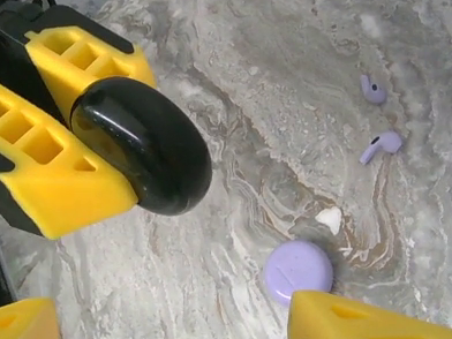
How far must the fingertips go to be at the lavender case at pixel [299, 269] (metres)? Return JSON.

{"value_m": 0.247}

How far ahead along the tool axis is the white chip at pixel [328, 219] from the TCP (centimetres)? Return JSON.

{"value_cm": 21.4}

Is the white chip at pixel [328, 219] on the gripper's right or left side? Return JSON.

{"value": "right"}

